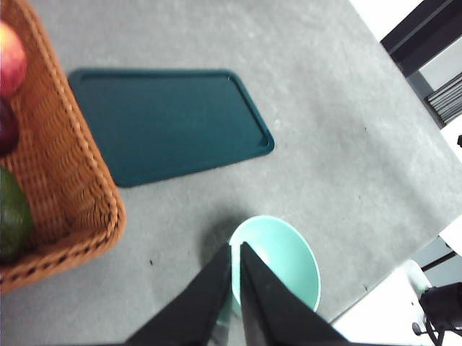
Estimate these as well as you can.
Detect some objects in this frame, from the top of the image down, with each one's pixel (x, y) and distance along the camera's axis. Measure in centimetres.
- red apple: [13, 59]; 29.1 cm
- red apple: [9, 124]; 27.3 cm
- dark green tray: [146, 125]; 40.7 cm
- brown wicker basket: [78, 210]; 29.9 cm
- green avocado: [16, 220]; 24.7 cm
- mint green cup: [280, 246]; 39.4 cm

